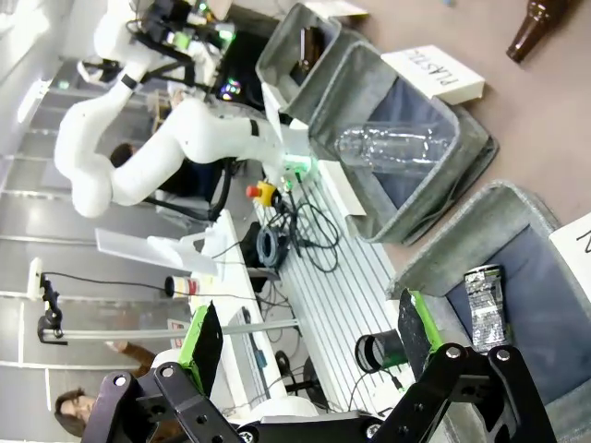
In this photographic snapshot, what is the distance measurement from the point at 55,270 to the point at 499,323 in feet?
11.094

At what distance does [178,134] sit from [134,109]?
15.636ft

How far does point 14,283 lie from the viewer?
2.276 meters

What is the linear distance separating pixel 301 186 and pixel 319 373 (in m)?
0.548

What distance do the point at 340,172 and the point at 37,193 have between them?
11.899 feet

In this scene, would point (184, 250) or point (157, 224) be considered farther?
point (157, 224)

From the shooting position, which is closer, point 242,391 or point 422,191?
point 422,191

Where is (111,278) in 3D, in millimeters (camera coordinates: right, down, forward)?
(-1766, 480, 2894)

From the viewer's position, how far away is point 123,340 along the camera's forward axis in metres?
0.711

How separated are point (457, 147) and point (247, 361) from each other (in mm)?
912

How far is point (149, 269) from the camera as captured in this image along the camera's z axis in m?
3.172

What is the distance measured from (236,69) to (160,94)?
362.4 cm

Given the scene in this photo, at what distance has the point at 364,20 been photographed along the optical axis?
0.629 m

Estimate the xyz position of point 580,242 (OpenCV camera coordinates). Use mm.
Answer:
(274, 14, 242)

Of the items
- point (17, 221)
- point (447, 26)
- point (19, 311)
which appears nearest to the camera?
point (447, 26)

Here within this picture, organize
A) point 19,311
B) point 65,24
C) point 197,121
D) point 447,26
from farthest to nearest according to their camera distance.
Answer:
point 65,24, point 19,311, point 197,121, point 447,26

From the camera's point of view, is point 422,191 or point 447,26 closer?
point 422,191

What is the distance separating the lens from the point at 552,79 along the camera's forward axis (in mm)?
318

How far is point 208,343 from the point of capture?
0.127 meters

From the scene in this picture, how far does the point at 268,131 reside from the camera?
945mm

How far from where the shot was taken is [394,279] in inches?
16.45

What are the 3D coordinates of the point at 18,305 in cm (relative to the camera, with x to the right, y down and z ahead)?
(-243.8, 67.6, 219.5)

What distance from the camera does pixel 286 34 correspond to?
778 millimetres
